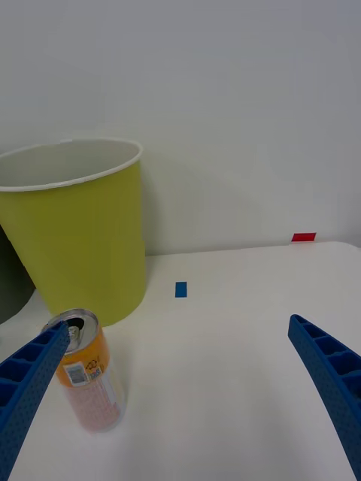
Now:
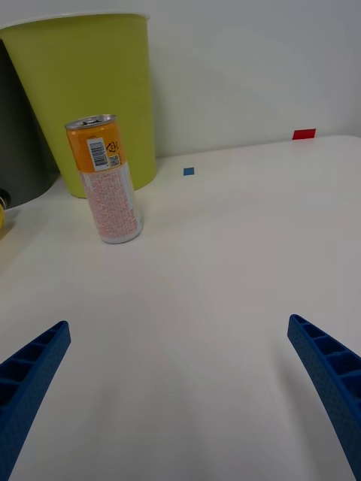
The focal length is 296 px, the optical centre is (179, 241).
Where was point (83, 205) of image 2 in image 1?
hidden
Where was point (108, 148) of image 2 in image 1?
[88, 367]
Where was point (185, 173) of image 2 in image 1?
[177, 292]
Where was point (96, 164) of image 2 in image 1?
[74, 382]
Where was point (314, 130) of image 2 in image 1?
[314, 234]
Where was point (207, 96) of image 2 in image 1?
[204, 201]
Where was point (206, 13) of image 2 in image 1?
[206, 126]
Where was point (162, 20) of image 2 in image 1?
[158, 131]
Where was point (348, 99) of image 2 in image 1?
[351, 208]
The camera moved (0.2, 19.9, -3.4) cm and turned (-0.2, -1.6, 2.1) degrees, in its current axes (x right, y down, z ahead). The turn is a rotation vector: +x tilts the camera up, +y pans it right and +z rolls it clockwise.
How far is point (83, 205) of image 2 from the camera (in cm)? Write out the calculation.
Match in image 1: hidden, so can't triangulate
Estimated depth ≈ 45.2 cm
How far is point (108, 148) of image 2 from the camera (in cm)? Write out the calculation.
Match in image 1: (88, 367)
Lens distortion: small
Corrected for the turn = (88, 367) rotated by (0.2, 1.6, -2.1) degrees = (102, 368)
Shift in y = 368 - 148 = 220 px
Pixels from centre = 368 - 241 = 127 px
Depth = (focal length · move down - pixels from centre · move ahead) / shift = (296 · 19.9 - 127 · (-3.4)) / 220 = (5890.4 - (-431.8)) / 220 = 6322.2 / 220 = 28.7 cm
